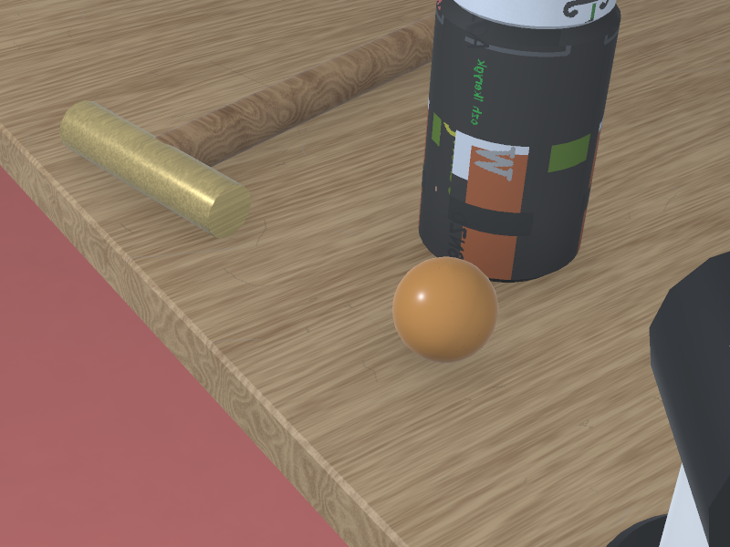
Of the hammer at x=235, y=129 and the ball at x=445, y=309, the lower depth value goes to the ball.
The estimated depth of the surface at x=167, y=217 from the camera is 580 mm.
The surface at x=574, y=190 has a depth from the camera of 525 mm.
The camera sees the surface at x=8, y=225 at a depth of 2156 mm.
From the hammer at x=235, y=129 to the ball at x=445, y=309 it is 186 mm.
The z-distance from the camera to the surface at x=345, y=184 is 610 mm.
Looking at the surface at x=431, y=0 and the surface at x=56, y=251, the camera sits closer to the surface at x=431, y=0.
